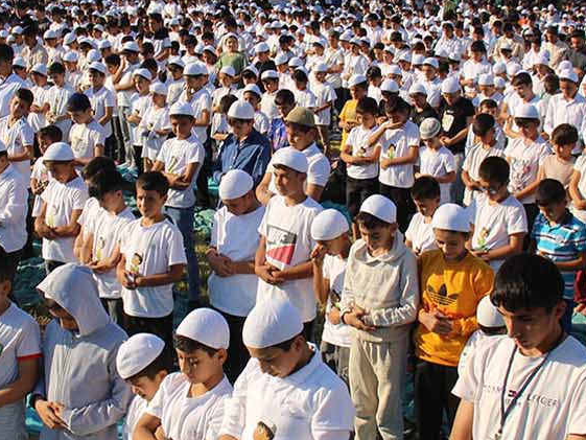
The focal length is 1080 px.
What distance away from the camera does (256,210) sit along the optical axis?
710 cm

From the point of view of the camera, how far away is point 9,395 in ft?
16.4

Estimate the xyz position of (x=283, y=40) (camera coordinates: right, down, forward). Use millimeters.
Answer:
(-156, -2853, 17069)

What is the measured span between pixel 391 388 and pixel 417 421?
31cm

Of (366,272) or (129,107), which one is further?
(129,107)

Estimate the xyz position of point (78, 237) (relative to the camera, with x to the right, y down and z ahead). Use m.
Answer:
(-1.50, 0.12, 7.44)

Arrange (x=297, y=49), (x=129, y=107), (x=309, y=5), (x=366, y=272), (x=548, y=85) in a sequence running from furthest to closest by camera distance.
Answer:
(x=309, y=5) → (x=297, y=49) → (x=129, y=107) → (x=548, y=85) → (x=366, y=272)

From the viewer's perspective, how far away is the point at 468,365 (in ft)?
13.0

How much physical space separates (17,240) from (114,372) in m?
3.65

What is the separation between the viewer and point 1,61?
38.0ft

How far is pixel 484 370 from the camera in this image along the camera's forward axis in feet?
12.8

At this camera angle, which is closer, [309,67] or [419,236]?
[419,236]

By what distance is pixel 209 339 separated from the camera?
14.0ft

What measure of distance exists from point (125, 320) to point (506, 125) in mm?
5301

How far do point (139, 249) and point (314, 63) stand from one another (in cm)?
845

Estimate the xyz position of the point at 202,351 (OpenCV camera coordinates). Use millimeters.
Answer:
(-364, 524, 4290)

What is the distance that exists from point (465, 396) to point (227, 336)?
1001 mm

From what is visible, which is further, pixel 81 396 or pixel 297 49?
pixel 297 49

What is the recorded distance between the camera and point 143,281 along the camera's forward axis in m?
6.70

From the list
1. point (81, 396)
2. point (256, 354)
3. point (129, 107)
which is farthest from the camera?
point (129, 107)

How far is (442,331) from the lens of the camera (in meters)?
6.05

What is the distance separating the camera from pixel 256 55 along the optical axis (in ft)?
61.5

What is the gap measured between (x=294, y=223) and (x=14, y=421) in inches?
87.5
